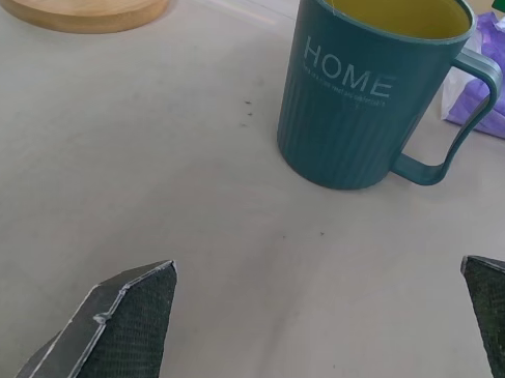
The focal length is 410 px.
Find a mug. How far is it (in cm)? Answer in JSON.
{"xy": [379, 44], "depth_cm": 15.8}
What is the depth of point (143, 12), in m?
0.289
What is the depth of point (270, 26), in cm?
31.5
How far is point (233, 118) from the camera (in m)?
0.246
